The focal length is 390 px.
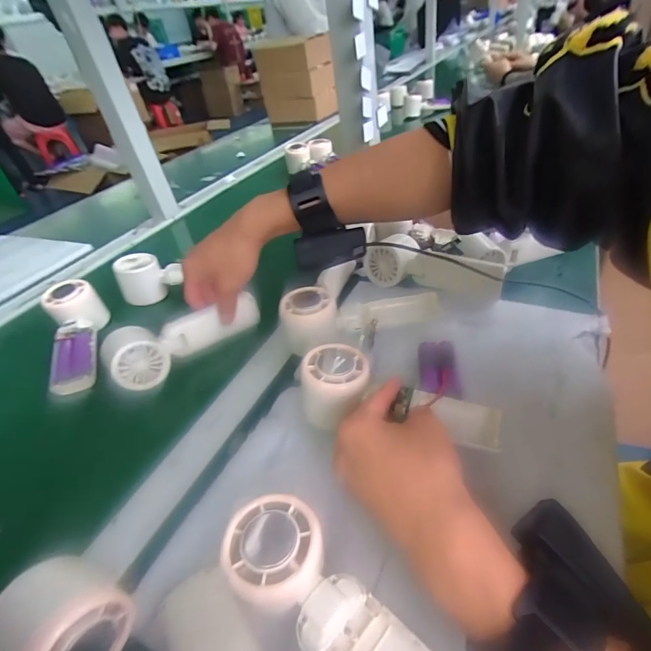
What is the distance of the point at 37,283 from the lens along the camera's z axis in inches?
25.23

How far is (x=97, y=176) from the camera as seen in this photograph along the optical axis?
2471 mm

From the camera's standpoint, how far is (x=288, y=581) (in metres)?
0.197

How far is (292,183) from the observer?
378 mm

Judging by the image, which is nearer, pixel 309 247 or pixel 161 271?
pixel 309 247

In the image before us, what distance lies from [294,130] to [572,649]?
1.357 metres

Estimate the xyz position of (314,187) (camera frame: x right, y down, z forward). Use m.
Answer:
(-0.008, -0.126, 0.367)

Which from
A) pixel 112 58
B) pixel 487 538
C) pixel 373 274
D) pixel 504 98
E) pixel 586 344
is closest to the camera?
pixel 487 538

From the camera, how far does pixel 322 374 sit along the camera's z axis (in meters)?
0.303

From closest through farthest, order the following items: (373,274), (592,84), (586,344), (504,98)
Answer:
1. (592,84)
2. (504,98)
3. (586,344)
4. (373,274)

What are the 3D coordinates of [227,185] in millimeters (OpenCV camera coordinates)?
(-216, -311, 912)

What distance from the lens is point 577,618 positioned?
0.155 meters

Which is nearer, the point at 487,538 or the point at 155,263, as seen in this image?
the point at 487,538

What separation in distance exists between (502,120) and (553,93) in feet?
0.133

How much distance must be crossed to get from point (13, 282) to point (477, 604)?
2.479 feet

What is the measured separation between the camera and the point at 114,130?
2.466 ft

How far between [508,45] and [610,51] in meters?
2.633

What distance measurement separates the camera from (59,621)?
0.207 meters

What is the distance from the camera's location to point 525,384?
0.324 meters

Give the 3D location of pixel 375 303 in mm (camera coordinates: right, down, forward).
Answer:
(56, -22, 417)

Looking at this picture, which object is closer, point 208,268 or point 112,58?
point 208,268

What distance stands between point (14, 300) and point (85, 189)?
225.9 cm

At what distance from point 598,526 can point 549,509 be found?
50 millimetres
